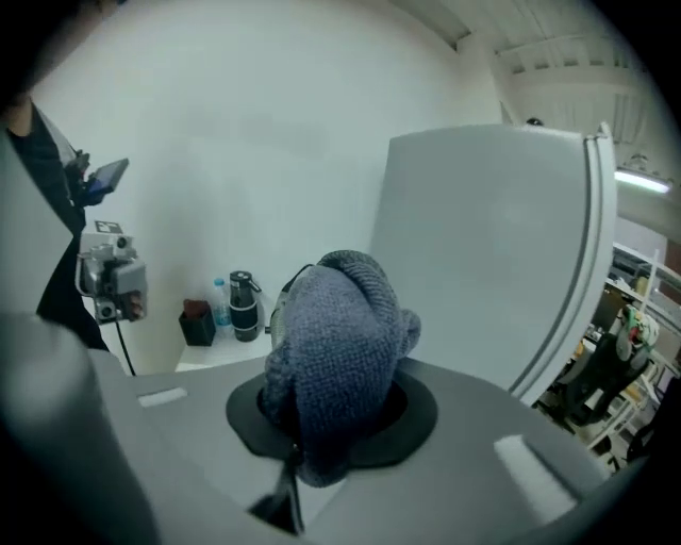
> Check if point (329,130) is closer to camera than point (443,181).
[A] Yes
[B] No
B
> What's the additional depth of point (208,287) compared with point (420,254)?
[A] 12.0 cm
[B] 8.5 cm
[C] 6.1 cm
[D] 4.3 cm
B
> What's the range from the camera to point (430,306)?
[A] 17.5 cm
[B] 12.1 cm
[C] 36.5 cm
[D] 25.3 cm
C
> Is the gap between the camera and point (364,200) smaller than 30 cm?
[A] No
[B] Yes
A
